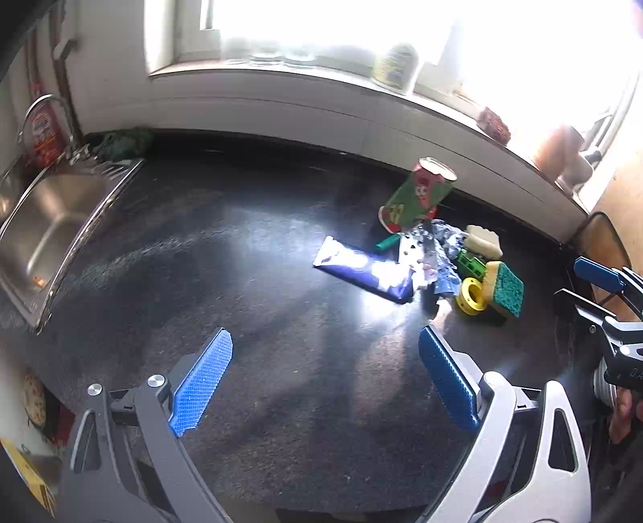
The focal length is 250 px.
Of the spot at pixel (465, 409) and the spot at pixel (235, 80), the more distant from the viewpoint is the spot at pixel (235, 80).
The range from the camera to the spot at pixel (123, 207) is 316mm.
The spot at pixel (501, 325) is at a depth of 315mm.
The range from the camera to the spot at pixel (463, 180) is 433mm.
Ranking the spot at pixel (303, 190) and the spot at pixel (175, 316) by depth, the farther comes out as the spot at pixel (303, 190).
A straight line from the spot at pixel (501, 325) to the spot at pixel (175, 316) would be 469mm long.
